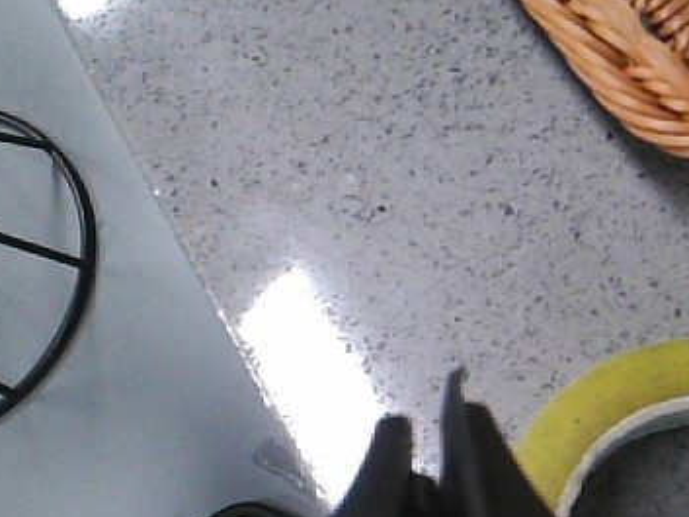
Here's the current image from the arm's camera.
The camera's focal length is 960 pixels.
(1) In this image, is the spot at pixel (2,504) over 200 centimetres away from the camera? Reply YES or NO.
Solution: NO
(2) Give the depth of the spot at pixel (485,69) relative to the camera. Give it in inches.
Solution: 12.5 inches
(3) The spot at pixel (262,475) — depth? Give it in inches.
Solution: 46.6 inches
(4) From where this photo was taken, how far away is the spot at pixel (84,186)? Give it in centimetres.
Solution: 132.3 centimetres
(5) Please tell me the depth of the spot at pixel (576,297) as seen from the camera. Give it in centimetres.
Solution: 29.3 centimetres
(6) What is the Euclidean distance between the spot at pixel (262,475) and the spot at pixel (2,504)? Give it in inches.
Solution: 12.9 inches
